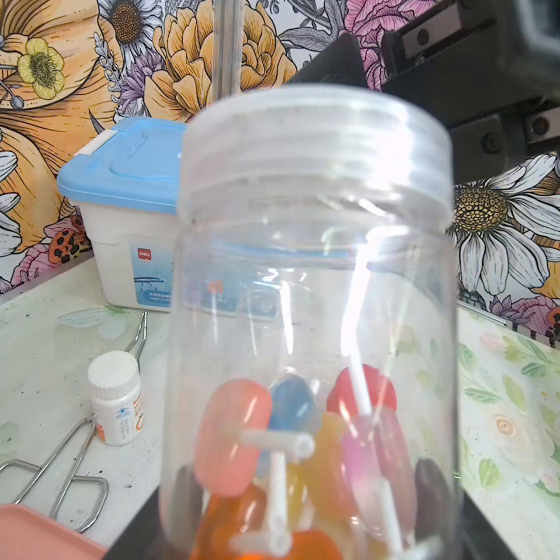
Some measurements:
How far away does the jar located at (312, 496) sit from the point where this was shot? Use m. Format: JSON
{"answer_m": 0.053}
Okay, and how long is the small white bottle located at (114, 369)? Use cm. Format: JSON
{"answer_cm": 8.8}
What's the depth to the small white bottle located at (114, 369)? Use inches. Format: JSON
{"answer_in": 14.2}
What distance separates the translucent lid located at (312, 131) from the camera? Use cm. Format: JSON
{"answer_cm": 5.7}
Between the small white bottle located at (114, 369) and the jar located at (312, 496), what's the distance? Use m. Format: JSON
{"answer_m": 0.361}
